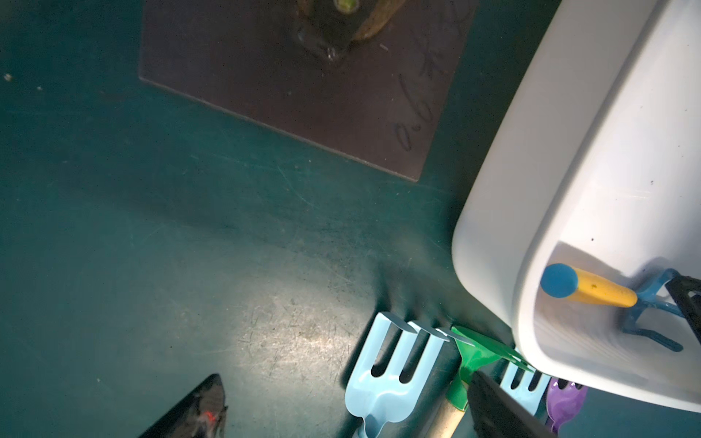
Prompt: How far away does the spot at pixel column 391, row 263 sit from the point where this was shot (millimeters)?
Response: 167 mm

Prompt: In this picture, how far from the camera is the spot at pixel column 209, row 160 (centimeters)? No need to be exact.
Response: 12 cm

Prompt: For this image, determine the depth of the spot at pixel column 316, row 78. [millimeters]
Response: 123 mm

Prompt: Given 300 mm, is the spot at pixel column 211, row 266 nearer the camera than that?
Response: yes

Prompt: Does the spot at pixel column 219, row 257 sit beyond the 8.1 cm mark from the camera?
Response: yes

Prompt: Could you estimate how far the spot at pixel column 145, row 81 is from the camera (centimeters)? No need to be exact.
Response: 11 cm

